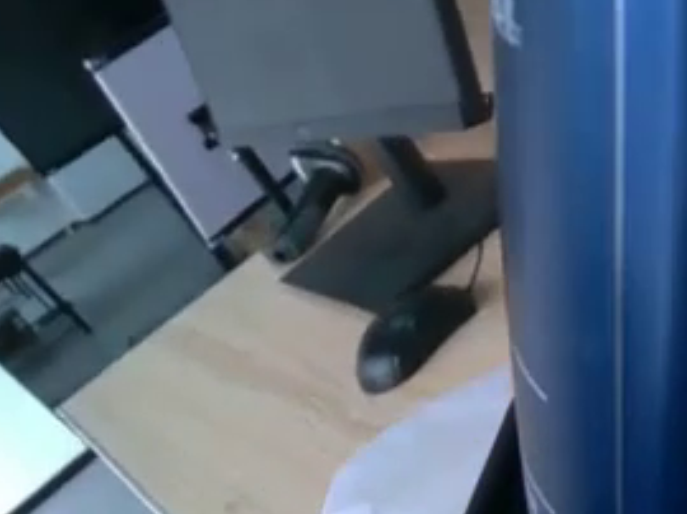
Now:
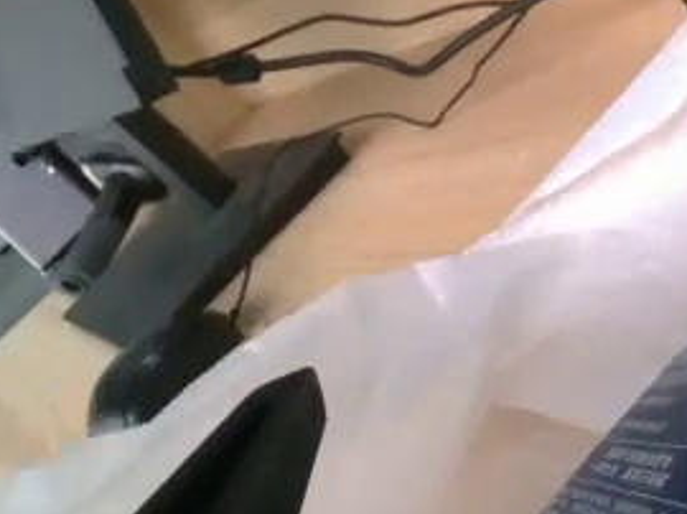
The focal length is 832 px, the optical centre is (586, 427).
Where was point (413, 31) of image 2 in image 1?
hidden
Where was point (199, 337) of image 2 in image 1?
[436, 305]
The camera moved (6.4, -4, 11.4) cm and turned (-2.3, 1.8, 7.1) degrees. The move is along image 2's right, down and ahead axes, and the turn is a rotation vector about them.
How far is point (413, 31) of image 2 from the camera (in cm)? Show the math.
Match in image 1: hidden, so can't triangulate
Depth: about 54.9 cm
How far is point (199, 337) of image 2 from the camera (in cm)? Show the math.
Match in image 1: (436, 305)
Lens distortion: small
With the camera's turn undone = (436, 305) rotated by (2.3, -1.8, -7.1) degrees = (392, 291)
Shift in x = 392 - 199 = 193 px
Pixels from centre = 392 - 586 = -194 px
Depth = (focal length * move right - pixels from centre * move ahead) / shift = (832 * 6.4 - (-194) * 11.4) / 193 = (5324.8 - (-2211.6)) / 193 = 7536.4 / 193 = 39.0 cm
